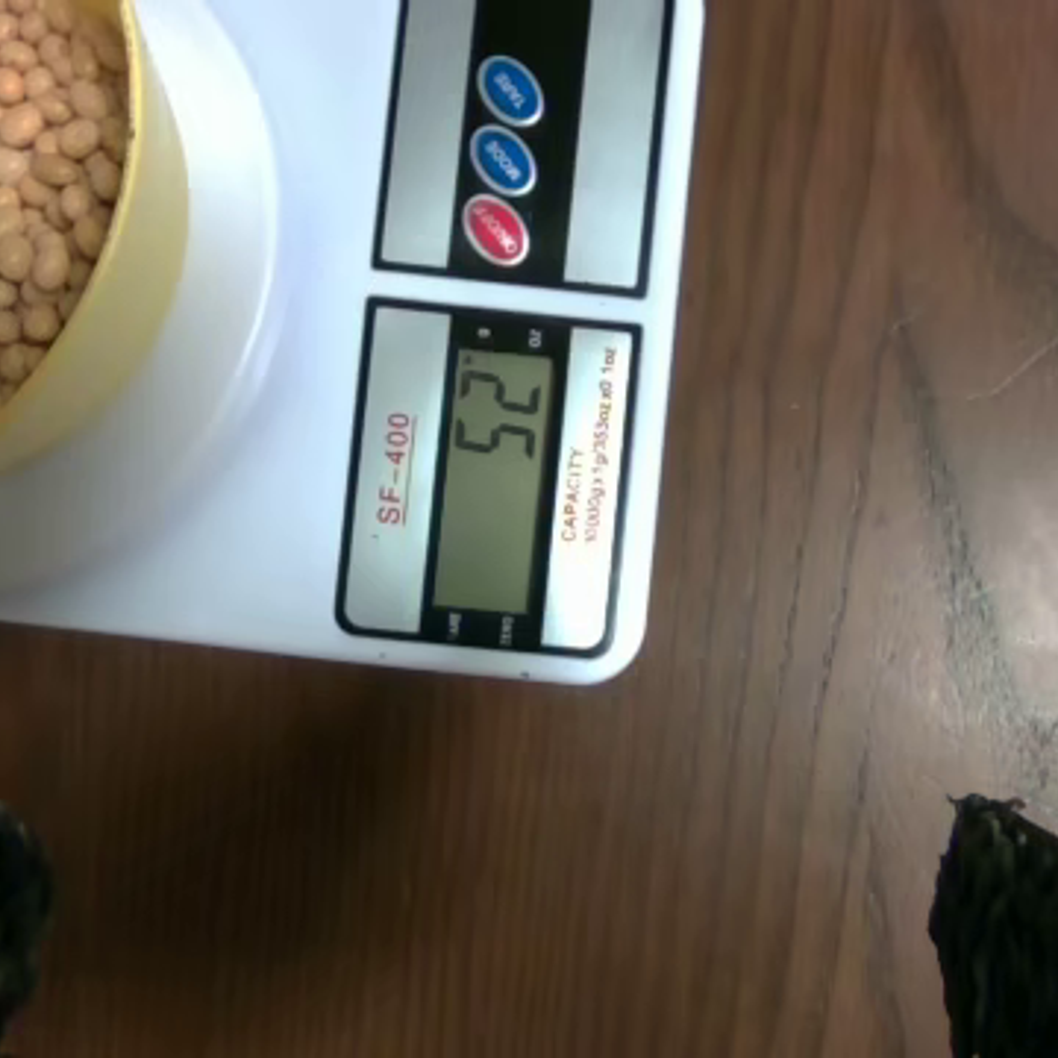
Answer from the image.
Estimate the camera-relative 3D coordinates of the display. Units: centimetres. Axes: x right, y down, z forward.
0.1, -3.1, 19.6
